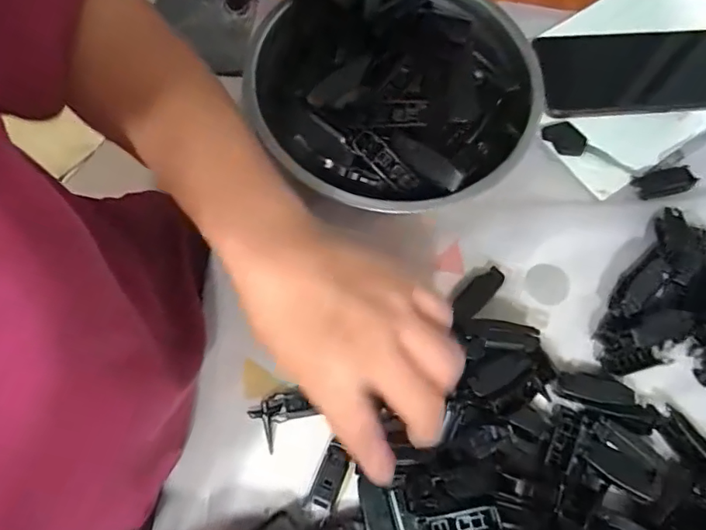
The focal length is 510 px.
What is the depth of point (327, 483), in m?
0.309
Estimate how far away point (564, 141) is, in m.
0.407
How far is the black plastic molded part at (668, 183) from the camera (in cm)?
39.6
